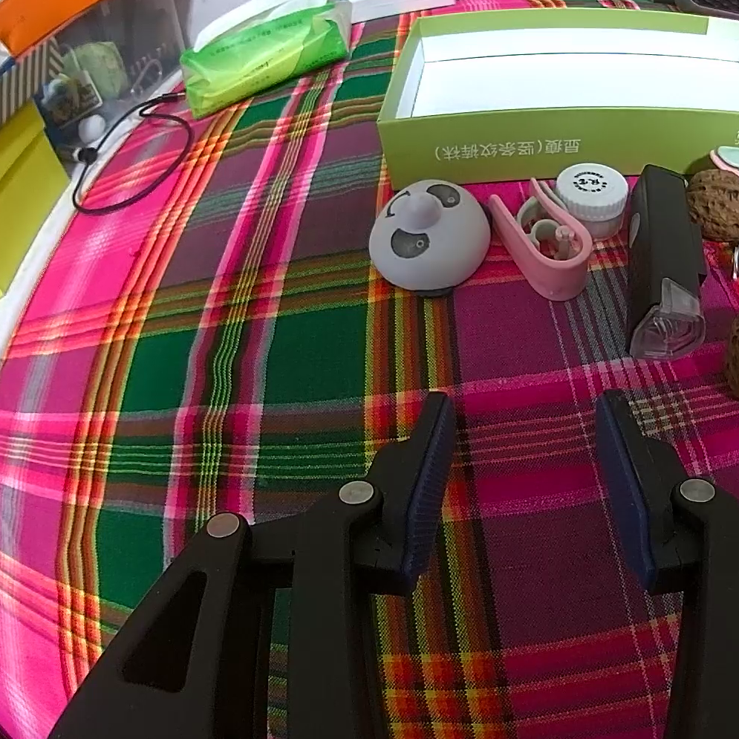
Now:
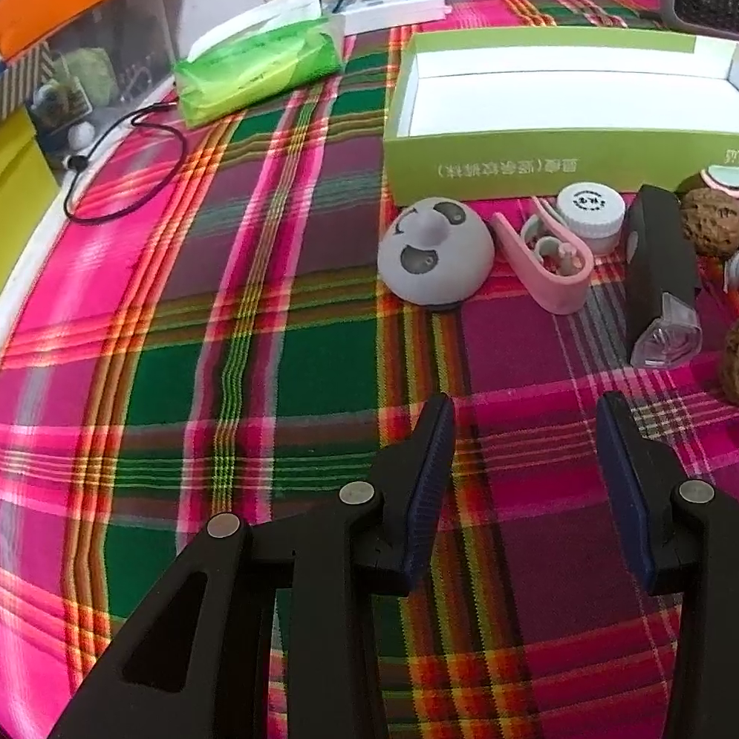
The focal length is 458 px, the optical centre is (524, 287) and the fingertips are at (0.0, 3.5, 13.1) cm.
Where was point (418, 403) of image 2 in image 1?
[406, 392]
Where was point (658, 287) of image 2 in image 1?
[659, 273]
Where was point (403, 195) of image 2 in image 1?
[400, 179]
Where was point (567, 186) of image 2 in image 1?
[568, 167]
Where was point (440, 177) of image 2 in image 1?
[436, 159]
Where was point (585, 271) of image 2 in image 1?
[582, 255]
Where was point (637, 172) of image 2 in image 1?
[642, 153]
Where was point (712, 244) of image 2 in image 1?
[721, 228]
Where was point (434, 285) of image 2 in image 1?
[425, 269]
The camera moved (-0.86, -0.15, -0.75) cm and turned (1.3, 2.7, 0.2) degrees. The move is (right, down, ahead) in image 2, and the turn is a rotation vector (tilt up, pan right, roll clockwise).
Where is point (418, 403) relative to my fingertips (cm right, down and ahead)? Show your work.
In image 1: (406, 392)
Lens distortion: small
With the camera's turn undone = (406, 392) rotated by (-1.3, -2.7, -0.2) degrees = (382, 405)
Parallax in x = 382 − 418 = -36 px
Pixels from centre = 382 − 524 = -142 px
Depth = (focal length × move right − pixels from centre × move ahead) / parallax = (458 × (-0.86) − (-142) × (-0.75)) / (-36) = (-393.88 − 106.5) / (-36) = -500.38 / (-36) = 13.9 cm
Right of the camera ≈ -3.4 cm
Down from the camera ≈ 3.7 cm
From the fingertips = (right, down, depth) − fingertips = (-3.4, 3.7, 13.9) − (0.0, 3.5, 13.1) = (-3.4, 0.2, 0.8) cm
Between the fingers? maybe
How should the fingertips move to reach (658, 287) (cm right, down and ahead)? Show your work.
In image 1: (659, 273)
Lens distortion: small
With the camera's turn undone = (659, 273) rotated by (-1.3, -2.7, -0.2) degrees = (636, 283)
Parallax in x = 636 − 658 = -22 px
Pixels from centre = 636 − 524 = 112 px
Depth = (focal length × move right − pixels from centre × move ahead) / parallax = (458 × (-0.86) − 112 × (-0.75)) / (-22) = (-393.88 − (-84)) / (-22) = -309.88 / (-22) = 14.1 cm
Right of the camera = (x − centre x) × depth / focal length = (658 − 524) × 14.1 / 458 = 4.1 cm
Down from the camera = (y − centre y) × depth / focal length = (287 − 287) × 14.1 / 458 = 0.0 cm
From the fingertips = (right, down, depth) − fingertips = (4.1, 0.0, 14.1) − (0.0, 3.5, 13.1) = (4.1, -3.5, 1.0) cm
Between the fingers? no
